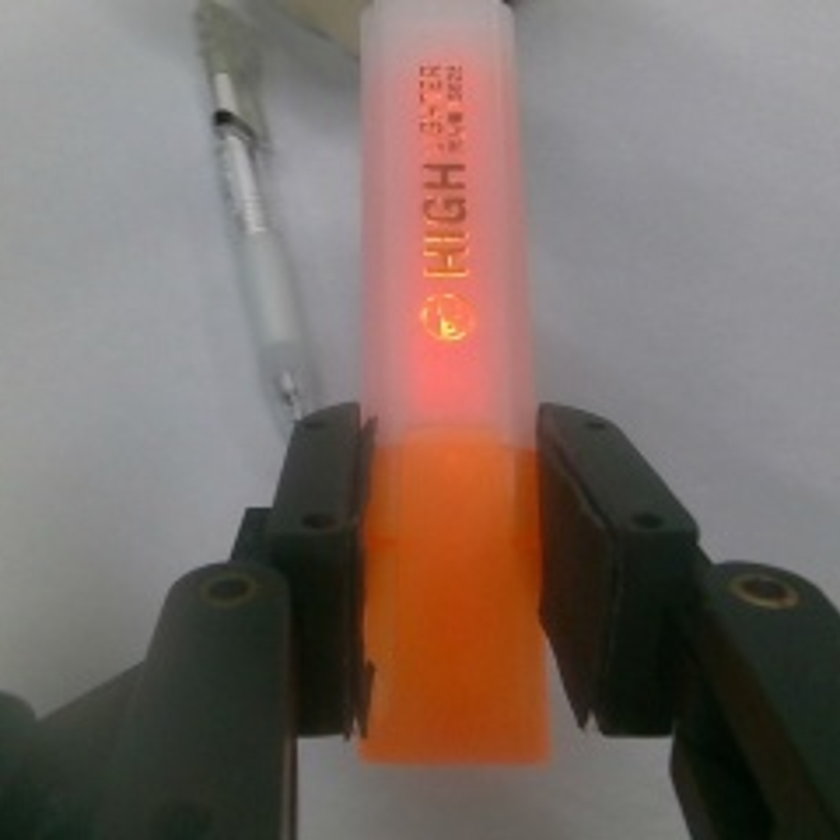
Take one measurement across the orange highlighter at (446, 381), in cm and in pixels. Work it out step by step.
Physical size ≈ 1.9 cm
Endpoints: (365, 381), (530, 381)
Size in pixels = 530 - 365 = 165 px
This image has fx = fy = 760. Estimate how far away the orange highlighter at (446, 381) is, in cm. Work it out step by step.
Distance = focal length · physical size / size in pixels = 760 · 1.9 / 165 = 8.8 cm
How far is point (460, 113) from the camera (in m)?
0.094
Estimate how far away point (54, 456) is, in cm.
17.1
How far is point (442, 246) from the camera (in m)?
0.089
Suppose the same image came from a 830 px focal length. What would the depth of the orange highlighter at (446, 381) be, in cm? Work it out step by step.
Distance = focal length · physical size / size in pixels = 830 · 1.9 / 165 = 9.6 cm
